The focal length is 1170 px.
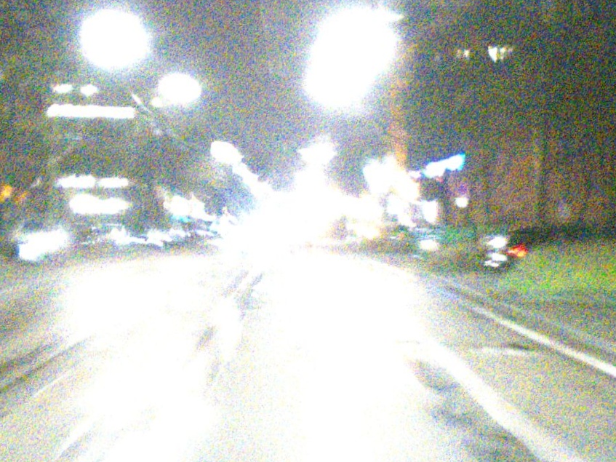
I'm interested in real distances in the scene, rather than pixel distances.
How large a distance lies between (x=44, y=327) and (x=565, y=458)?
34.0ft

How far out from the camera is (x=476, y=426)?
8893mm

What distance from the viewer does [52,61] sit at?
37.7 m

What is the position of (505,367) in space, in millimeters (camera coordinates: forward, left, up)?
(12573, -2123, -1391)

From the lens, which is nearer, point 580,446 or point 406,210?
point 580,446

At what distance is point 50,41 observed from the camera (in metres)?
38.6

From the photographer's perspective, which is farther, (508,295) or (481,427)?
(508,295)

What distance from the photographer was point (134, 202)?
66178mm

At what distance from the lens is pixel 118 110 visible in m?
55.5

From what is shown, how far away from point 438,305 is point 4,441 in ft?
47.3

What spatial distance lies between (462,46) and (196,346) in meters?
26.8

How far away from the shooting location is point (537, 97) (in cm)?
3938

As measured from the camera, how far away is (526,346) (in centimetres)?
1469

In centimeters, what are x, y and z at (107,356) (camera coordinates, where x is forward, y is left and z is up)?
(1324, 226, -134)

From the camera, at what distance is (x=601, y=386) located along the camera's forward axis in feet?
36.4

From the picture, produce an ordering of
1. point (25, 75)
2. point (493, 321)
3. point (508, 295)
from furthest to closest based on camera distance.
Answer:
point (25, 75)
point (508, 295)
point (493, 321)

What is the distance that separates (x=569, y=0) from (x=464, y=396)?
96.7 feet

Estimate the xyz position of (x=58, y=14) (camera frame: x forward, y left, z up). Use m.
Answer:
(35.45, 7.50, 6.19)

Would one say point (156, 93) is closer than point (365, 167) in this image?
Yes

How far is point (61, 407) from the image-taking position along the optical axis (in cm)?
958

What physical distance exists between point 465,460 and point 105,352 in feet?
23.1

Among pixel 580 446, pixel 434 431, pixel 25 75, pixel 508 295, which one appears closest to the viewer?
pixel 580 446

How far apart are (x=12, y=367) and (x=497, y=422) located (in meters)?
5.57
